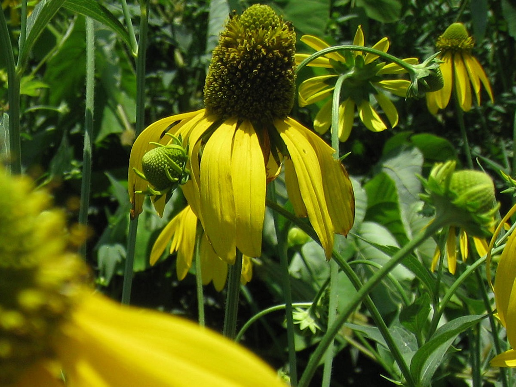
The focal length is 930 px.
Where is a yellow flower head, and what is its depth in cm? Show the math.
Position in the image: (250, 142)
Edges: (235, 15), (260, 252)
Size in pixels = √((260 − 235)² + (252 − 15)²) = 238 px
True size ≈ 6.6 cm
Depth = focal length × true size / size in pixels = 930 × 6.6 / 238 = 25.8 cm
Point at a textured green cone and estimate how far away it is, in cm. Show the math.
Position in the image: (253, 67)
Edges: (241, 118), (267, 5)
Size in pixels = √((267 − 241)² + (118 − 5)²) = 116 px
True size ≈ 3.4 cm
Depth = focal length × true size / size in pixels = 930 × 3.4 / 116 = 27.3 cm
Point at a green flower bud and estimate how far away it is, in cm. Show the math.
Position in the image: (462, 198)
Edges: (430, 172), (493, 224)
Size in pixels = √((493 − 430)² + (224 − 172)²) = 82 px
True size ≈ 1.8 cm
Depth = focal length × true size / size in pixels = 930 × 1.8 / 82 = 20.4 cm
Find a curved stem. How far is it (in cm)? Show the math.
Position in the image: (87, 132)
Edges: (83, 256), (91, 19)
Size in pixels = √((91 − 83)² + (256 − 19)²) = 237 px
True size ≈ 6.8 cm
Depth = focal length × true size / size in pixels = 930 × 6.8 / 237 = 26.7 cm
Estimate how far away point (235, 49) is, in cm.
27.4
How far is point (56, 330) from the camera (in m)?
0.161
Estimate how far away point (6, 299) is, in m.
0.158
